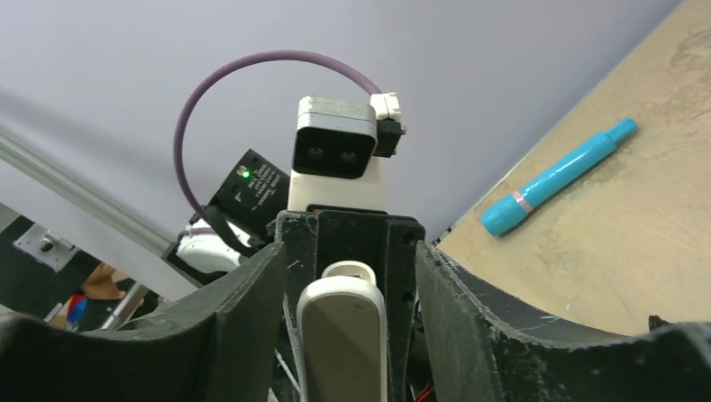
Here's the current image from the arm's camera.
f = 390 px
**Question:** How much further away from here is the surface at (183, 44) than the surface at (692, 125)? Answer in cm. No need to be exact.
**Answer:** 18 cm

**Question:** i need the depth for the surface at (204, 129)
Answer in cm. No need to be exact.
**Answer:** 68 cm

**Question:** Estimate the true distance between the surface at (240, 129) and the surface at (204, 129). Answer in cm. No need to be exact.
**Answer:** 6 cm

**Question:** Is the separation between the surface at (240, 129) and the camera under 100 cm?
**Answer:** yes

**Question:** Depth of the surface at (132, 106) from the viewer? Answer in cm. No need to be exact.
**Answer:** 66 cm

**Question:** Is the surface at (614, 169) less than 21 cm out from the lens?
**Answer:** no

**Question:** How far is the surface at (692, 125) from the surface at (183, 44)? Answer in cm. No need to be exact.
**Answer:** 71 cm

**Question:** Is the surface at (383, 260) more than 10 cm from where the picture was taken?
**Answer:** yes

